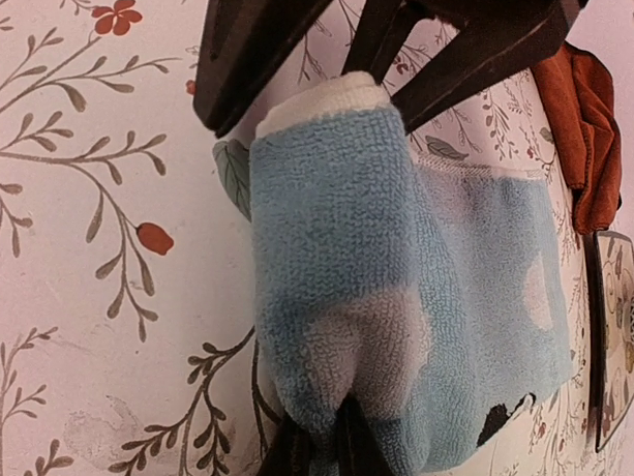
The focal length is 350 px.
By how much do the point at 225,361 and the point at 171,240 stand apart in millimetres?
38

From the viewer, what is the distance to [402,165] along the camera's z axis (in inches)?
3.11

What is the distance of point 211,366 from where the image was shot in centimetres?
9.4

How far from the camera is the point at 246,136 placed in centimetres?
11.3

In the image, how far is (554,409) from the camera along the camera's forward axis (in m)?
0.19

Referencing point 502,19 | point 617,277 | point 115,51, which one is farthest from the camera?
point 617,277

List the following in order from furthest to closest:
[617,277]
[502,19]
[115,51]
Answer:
[617,277]
[115,51]
[502,19]

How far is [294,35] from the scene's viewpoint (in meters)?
0.06

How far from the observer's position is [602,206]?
0.26 meters

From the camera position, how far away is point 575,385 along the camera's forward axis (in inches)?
8.60

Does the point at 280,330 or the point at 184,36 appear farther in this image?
the point at 184,36

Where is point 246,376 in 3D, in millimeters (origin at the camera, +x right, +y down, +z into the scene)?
(-21, 41, 99)

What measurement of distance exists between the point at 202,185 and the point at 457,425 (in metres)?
0.12

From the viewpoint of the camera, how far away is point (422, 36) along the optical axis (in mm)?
181

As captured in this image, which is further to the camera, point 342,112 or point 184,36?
point 184,36

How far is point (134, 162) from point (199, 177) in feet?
0.07

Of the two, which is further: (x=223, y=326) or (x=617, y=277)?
(x=617, y=277)

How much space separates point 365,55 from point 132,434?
0.14 metres

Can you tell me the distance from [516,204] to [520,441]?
0.473 ft

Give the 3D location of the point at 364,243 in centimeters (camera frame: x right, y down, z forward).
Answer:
(1.1, 0.1, 7.8)

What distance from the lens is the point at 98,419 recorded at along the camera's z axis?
7.5cm

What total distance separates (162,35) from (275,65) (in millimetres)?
73

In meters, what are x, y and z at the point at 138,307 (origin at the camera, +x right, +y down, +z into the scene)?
(-0.049, 0.019, 0.087)
